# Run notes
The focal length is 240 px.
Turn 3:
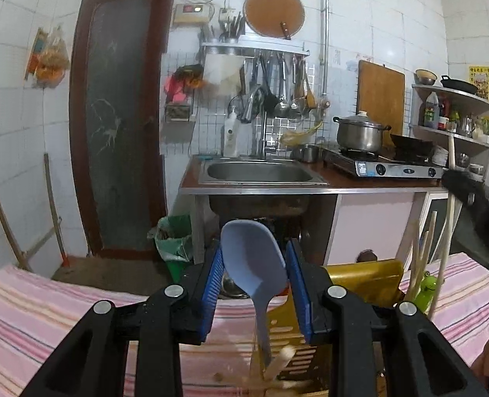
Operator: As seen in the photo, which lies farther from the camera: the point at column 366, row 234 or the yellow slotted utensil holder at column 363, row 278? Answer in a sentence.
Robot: Comparing how far the point at column 366, row 234 and the yellow slotted utensil holder at column 363, row 278 are from the camera, the farther is the point at column 366, row 234.
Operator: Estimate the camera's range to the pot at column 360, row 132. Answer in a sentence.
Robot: The estimated depth of the pot at column 360, row 132 from the camera is 1.023 m.
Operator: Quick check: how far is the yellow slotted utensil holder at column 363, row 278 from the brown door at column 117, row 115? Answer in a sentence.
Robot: The yellow slotted utensil holder at column 363, row 278 and the brown door at column 117, row 115 are 1.465 m apart.
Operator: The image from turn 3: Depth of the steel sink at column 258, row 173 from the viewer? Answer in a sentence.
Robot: The distance between the camera and the steel sink at column 258, row 173 comes out to 1.058 m.
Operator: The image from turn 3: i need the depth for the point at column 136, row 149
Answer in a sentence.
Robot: The estimated depth of the point at column 136, row 149 from the camera is 1.314 m.
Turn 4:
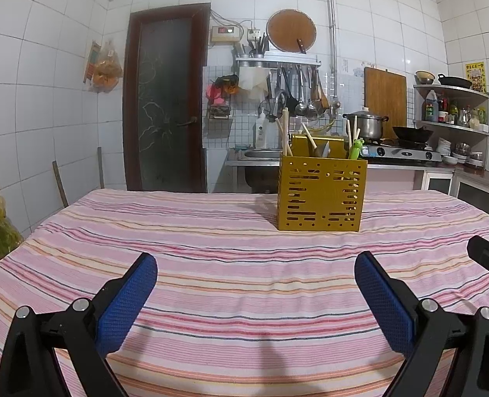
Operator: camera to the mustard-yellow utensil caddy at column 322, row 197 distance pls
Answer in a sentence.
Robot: Seen from the camera, the mustard-yellow utensil caddy at column 322, row 197 lies at a depth of 0.394 m.
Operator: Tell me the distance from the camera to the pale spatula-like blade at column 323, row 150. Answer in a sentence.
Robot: Along the camera's viewing axis, the pale spatula-like blade at column 323, row 150 is 0.432 m out.
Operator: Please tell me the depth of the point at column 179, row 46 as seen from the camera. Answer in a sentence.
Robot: The depth at the point at column 179, row 46 is 1.459 m.
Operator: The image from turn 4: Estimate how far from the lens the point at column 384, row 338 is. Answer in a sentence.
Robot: The z-distance from the camera to the point at column 384, row 338 is 0.169 m.
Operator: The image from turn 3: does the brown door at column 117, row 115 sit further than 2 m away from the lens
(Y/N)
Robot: N
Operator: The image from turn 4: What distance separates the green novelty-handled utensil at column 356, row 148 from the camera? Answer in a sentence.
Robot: Along the camera's viewing axis, the green novelty-handled utensil at column 356, row 148 is 0.416 m out.
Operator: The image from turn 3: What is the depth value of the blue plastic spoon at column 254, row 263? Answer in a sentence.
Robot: The range from the camera to the blue plastic spoon at column 254, row 263 is 0.117 m.
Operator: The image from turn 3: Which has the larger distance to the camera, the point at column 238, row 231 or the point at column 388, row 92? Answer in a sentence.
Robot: Between the point at column 388, row 92 and the point at column 238, row 231, the one that lies farther from the camera is the point at column 388, row 92.
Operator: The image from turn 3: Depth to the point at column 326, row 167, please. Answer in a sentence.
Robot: From the lens, the point at column 326, row 167 is about 1.210 m away.
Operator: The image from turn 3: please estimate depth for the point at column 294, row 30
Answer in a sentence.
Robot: From the lens, the point at column 294, row 30 is about 1.142 m away.
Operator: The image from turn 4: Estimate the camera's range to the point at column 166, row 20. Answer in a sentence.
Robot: The point at column 166, row 20 is at a depth of 1.380 m.
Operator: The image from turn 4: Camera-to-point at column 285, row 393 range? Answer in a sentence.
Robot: Judging by eye, the point at column 285, row 393 is 0.133 m from the camera.
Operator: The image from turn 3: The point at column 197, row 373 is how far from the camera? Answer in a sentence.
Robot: The point at column 197, row 373 sits 0.216 m from the camera.
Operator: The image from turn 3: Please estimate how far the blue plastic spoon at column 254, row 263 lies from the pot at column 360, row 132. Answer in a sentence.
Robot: The distance from the blue plastic spoon at column 254, row 263 to the pot at column 360, row 132 is 1.111 m.
